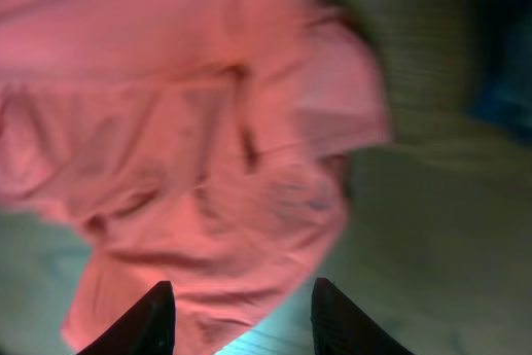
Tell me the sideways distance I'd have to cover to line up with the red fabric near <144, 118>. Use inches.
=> Left by 4.4 inches.
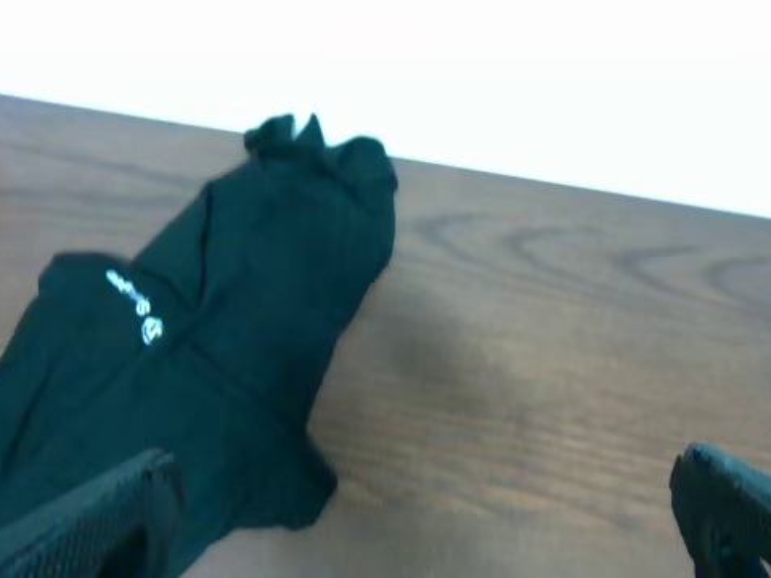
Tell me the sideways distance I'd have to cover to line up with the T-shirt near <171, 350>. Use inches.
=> Left by 7.3 inches.
